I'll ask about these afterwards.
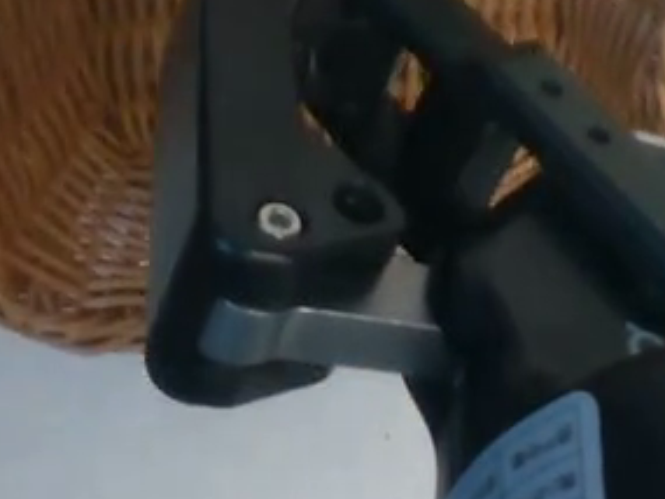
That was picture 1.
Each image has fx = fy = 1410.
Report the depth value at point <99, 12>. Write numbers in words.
three hundred eighty-nine millimetres
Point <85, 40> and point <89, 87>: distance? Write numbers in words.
sixteen millimetres
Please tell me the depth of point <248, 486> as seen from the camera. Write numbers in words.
five hundred fifty millimetres
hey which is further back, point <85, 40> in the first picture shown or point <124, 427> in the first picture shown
point <124, 427> in the first picture shown
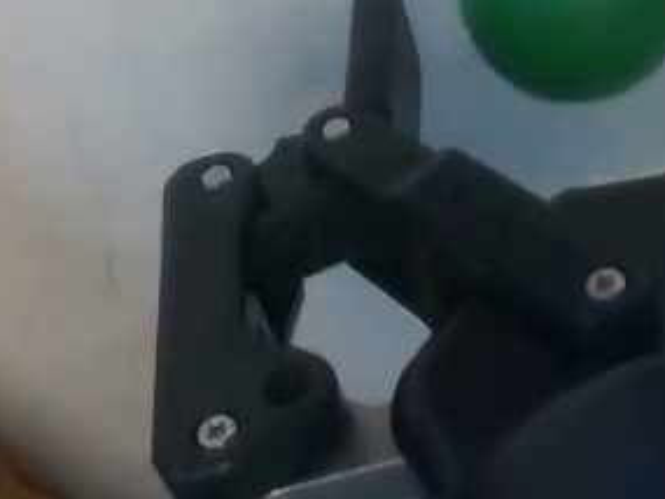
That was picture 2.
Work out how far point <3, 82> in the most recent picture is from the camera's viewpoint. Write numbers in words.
two hundred ninety-eight millimetres
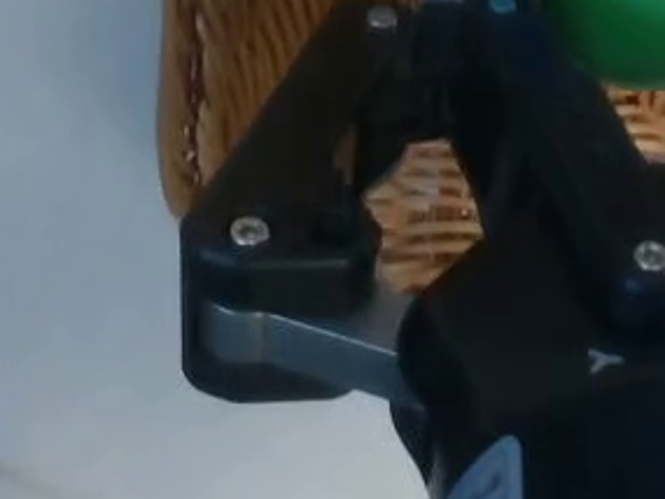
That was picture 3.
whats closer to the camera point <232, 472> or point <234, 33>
point <234, 33>
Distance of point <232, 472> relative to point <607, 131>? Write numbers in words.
three hundred seventy-one millimetres
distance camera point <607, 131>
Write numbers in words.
one hundred fifty-four millimetres
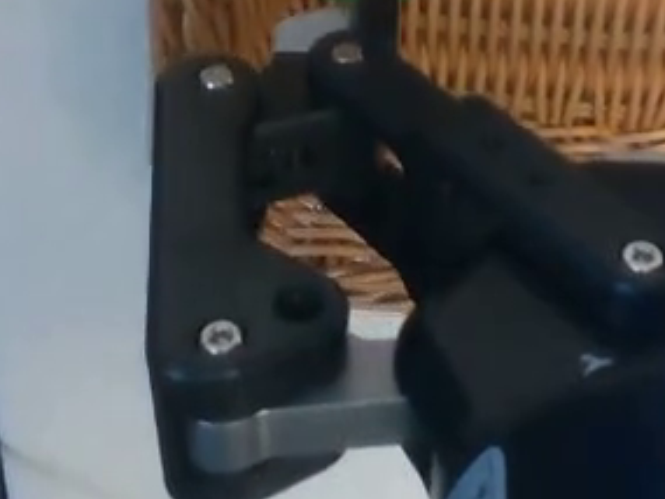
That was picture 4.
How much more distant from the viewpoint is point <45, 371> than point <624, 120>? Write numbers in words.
one hundred thirty-one millimetres
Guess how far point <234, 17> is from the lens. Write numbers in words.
three hundred forty-two millimetres
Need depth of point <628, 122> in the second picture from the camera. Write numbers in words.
two hundred ninety-nine millimetres
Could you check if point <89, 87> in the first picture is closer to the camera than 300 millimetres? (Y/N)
N
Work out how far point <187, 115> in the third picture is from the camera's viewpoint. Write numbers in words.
three hundred fifteen millimetres
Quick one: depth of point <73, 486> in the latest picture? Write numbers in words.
five hundred sixty millimetres
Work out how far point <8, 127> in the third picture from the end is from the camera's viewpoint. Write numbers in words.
three hundred seven millimetres
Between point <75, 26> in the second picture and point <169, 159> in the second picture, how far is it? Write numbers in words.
thirty-eight millimetres
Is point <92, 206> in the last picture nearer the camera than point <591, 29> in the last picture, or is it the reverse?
point <591, 29> in the last picture
